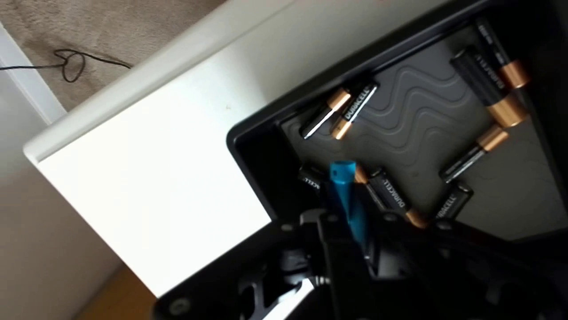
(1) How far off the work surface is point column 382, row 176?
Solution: ~1.5 centimeters.
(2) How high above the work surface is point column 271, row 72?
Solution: ~0.0 centimeters.
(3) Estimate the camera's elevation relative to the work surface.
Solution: ~21.2 centimeters.
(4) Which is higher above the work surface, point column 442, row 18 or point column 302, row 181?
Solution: Point column 442, row 18.
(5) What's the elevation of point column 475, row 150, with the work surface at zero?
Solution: ~1.5 centimeters.
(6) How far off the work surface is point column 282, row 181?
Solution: ~3.8 centimeters.
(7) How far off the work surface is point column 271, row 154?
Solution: ~3.1 centimeters.
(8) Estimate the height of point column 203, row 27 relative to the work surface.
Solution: ~0.0 centimeters.
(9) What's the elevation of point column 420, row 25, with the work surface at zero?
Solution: ~5.1 centimeters.
